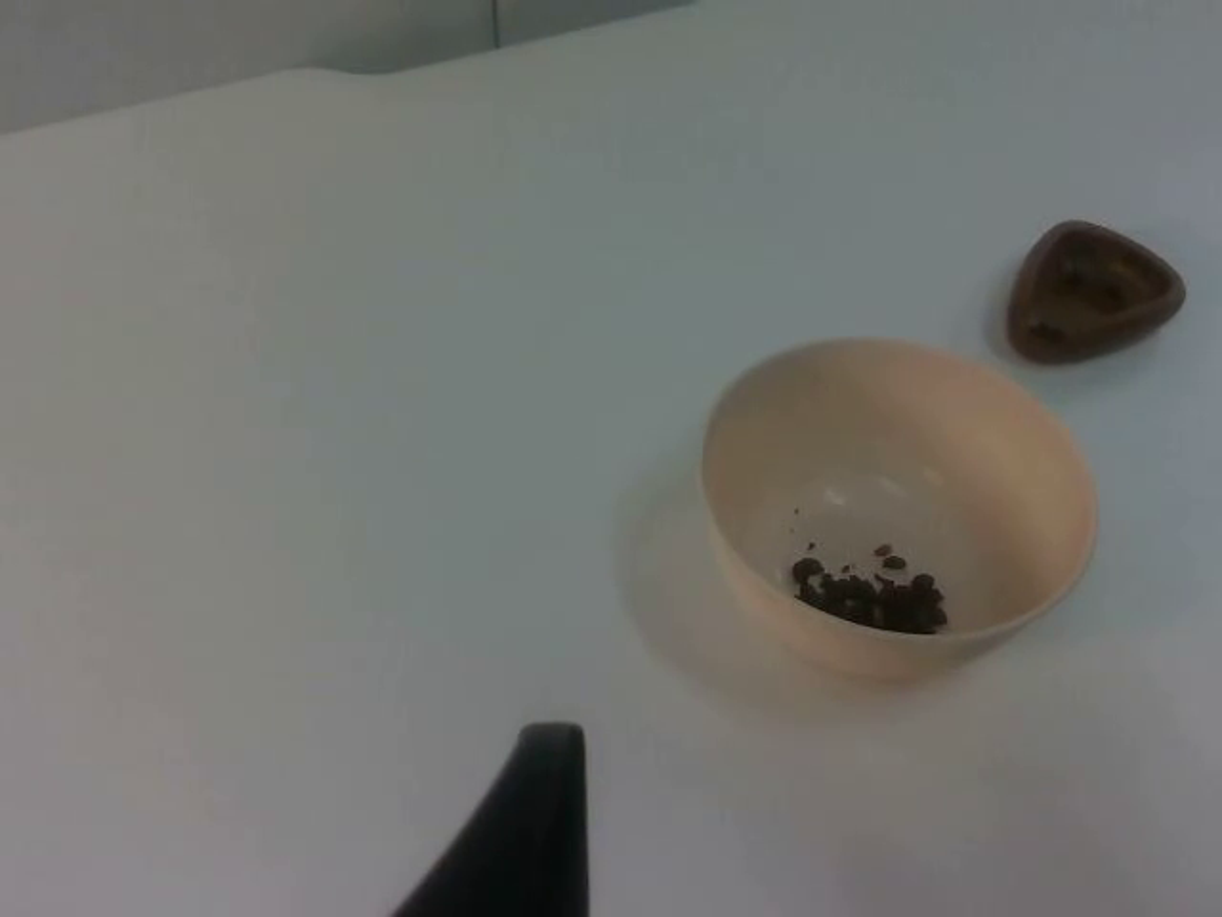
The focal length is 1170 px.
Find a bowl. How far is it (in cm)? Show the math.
Position in the image: (955, 440)
Opposite edges: (730, 582), (1047, 413)
Apparent size = √((1047 − 730)² + (582 − 413)²) = 359 px
Physical size ≈ 14.4 cm
Depth = focal length × physical size / apparent size = 1170 × 14.4 / 359 = 46.9 cm
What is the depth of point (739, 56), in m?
0.76
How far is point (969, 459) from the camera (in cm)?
48.9
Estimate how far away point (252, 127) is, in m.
0.69
